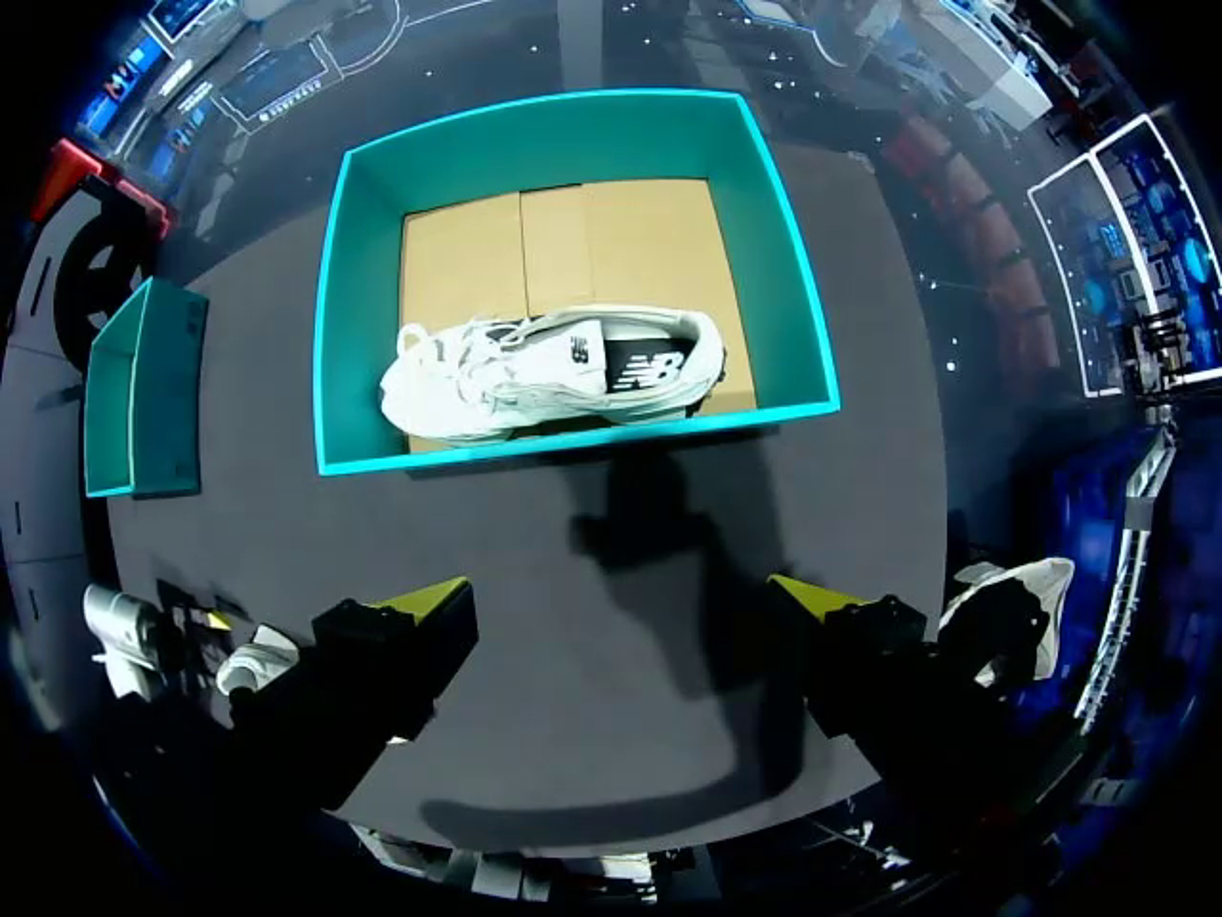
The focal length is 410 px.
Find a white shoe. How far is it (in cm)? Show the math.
Location: (552, 375)
Edges: (545, 315), (558, 422)
Apparent size = √((558 - 545)² + (422 - 315)²) = 108 px
Real size ≈ 7.8 cm
Depth = focal length × real size / apparent size = 410 × 7.8 / 108 = 29.6 cm
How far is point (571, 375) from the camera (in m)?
0.27
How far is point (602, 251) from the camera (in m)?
0.38
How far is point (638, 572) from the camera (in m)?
0.38
